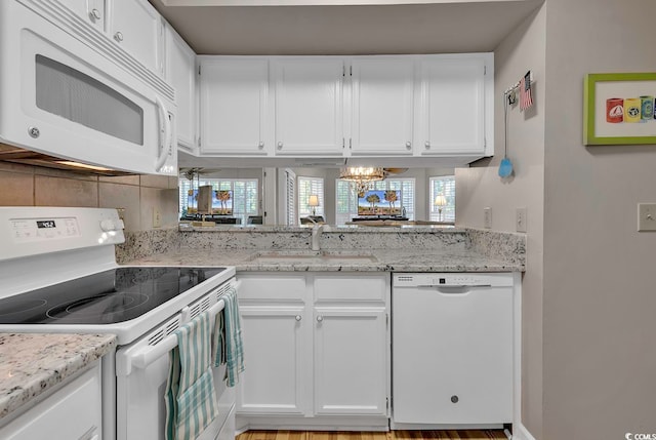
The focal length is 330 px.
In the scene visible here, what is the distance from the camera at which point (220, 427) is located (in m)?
1.40

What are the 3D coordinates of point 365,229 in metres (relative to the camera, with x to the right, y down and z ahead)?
(0.26, 0.06, 2.31)

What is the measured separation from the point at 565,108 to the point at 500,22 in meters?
0.57

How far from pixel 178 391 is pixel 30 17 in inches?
39.2

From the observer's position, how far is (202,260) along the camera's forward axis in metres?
1.86

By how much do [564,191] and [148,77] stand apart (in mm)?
1802

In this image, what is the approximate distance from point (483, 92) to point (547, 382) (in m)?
1.57

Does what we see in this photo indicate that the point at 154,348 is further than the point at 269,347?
No

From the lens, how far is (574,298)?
4.97 feet

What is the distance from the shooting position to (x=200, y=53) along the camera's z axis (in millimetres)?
2031

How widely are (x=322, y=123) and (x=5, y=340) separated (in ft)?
5.55

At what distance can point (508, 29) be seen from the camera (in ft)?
5.75

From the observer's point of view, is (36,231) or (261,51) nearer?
(36,231)

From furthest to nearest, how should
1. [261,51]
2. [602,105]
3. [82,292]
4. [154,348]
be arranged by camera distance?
[261,51], [602,105], [82,292], [154,348]

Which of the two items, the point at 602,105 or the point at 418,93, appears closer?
the point at 602,105

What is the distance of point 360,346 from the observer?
169 cm

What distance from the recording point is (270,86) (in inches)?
79.9

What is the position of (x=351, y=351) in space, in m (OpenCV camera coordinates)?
(0.12, 0.67, 1.69)

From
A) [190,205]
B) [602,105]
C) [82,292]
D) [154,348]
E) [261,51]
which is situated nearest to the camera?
[154,348]

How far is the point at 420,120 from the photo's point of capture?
2.01m

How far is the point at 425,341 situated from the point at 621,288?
900 millimetres

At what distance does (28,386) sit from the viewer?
53 centimetres

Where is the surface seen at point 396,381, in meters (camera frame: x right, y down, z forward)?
(0.35, 0.82, 1.69)
